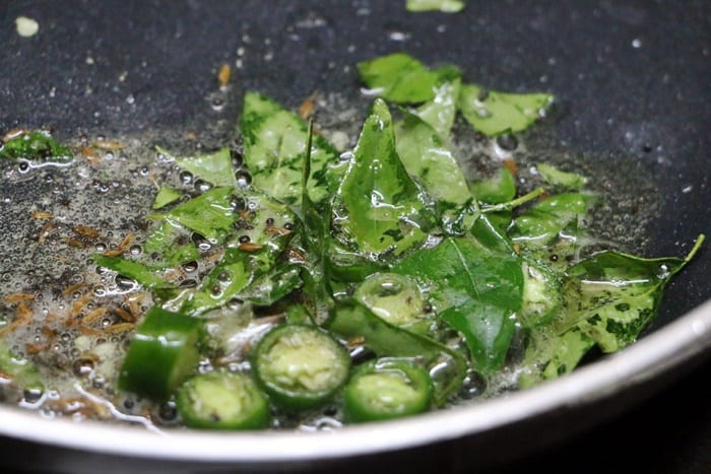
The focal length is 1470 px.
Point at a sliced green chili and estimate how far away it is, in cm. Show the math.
Pixel: (300, 365)
Opposite edges: (253, 360), (347, 371)
Size in the image = sqrt((347 - 253)^2 + (371 - 360)^2) = 95 px
Physical size: about 1.3 cm
Distance = focal length * physical size / size in the image = 1470 * 1.3 / 95 = 20.1 cm
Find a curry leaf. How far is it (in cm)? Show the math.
Pixel: (601, 309)
Opposite edges: (522, 380), (703, 235)
Size in the image = sqrt((703 - 522)^2 + (380 - 235)^2) = 232 px
Physical size: about 3.3 cm
Distance = focal length * physical size / size in the image = 1470 * 3.3 / 232 = 20.9 cm
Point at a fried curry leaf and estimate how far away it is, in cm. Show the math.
Pixel: (314, 248)
Opposite edges: (310, 122), (320, 325)
Size in the image = sqrt((320 - 310)^2 + (325 - 122)^2) = 203 px
Physical size: about 2.9 cm
Distance = focal length * physical size / size in the image = 1470 * 2.9 / 203 = 21.0 cm
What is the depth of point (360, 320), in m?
0.200
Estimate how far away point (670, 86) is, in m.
0.250
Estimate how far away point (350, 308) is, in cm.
20.0
